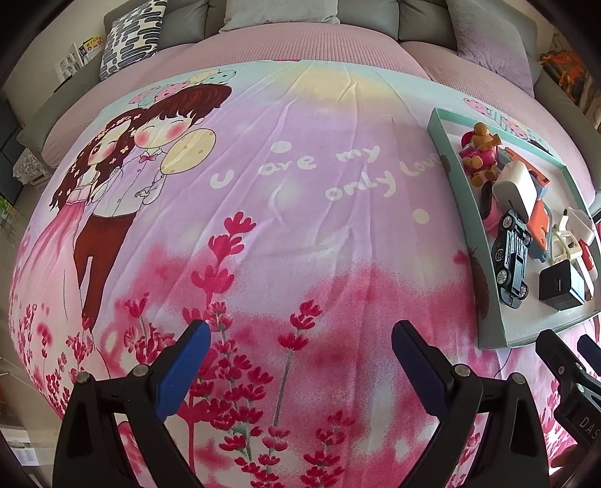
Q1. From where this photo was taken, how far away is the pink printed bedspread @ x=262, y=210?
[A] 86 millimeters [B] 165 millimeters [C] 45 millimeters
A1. B

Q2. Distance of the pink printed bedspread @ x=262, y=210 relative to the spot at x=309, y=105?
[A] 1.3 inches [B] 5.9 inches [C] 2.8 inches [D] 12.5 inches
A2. B

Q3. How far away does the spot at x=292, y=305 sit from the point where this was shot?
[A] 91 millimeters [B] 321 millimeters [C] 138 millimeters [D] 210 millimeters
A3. C

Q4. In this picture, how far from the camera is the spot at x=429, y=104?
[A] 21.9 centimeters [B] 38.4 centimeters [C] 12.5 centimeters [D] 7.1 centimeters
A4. A

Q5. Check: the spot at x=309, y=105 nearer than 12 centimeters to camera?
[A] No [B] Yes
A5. A

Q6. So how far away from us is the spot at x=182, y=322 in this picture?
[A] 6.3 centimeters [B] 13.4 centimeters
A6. B

